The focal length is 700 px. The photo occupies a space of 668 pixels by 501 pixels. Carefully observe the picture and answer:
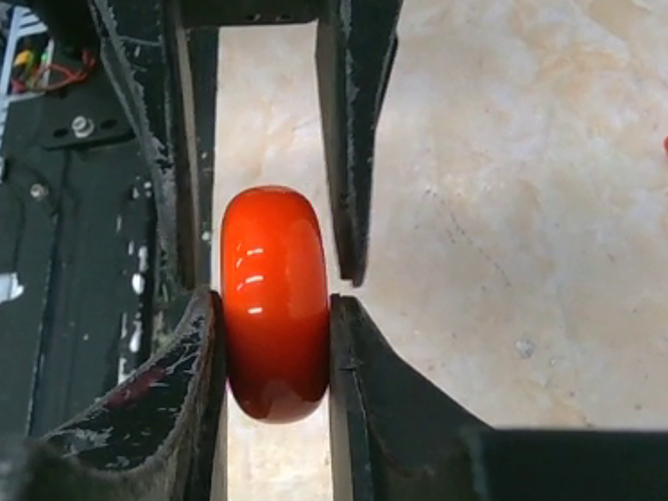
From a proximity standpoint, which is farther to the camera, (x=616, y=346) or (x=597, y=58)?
(x=597, y=58)

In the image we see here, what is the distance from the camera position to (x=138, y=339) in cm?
39.5

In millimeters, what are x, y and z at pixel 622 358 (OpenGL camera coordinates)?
(133, -50, -330)

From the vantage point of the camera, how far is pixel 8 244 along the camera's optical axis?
435 mm

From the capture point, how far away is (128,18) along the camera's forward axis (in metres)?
0.133

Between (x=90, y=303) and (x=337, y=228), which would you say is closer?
(x=337, y=228)

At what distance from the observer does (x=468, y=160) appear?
0.384m

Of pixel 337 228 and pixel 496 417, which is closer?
pixel 337 228

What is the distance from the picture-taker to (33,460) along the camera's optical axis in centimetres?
3.9

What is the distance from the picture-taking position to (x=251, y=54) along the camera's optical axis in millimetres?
448

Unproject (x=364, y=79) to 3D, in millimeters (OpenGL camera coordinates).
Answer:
(6, 35, -142)

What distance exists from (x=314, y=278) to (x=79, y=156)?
36.3 cm

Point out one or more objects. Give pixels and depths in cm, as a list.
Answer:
- red charging case (273,297): 12.5 cm

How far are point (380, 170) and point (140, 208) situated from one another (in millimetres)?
149

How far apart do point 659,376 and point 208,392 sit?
0.916ft

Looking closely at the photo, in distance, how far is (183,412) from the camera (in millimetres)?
86

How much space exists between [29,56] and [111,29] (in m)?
0.411

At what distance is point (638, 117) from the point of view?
14.51 inches
